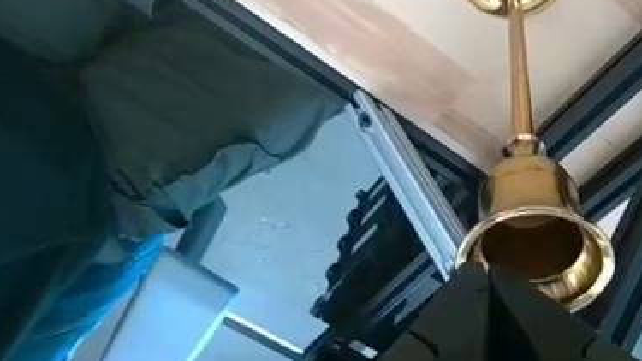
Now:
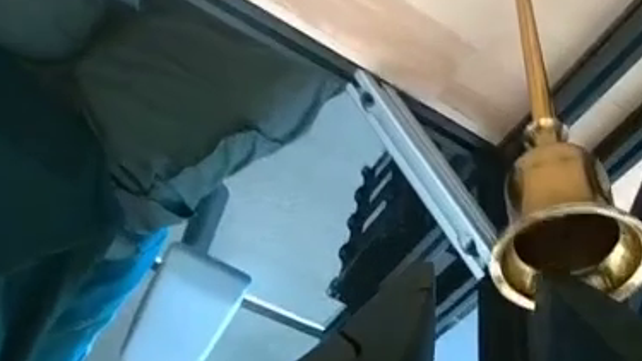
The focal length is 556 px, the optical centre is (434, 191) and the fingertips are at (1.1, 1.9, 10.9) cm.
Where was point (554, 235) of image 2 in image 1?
[523, 243]
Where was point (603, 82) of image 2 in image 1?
[590, 123]
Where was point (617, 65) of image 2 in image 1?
[604, 107]
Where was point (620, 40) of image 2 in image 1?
[610, 81]
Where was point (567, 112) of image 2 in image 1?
[554, 149]
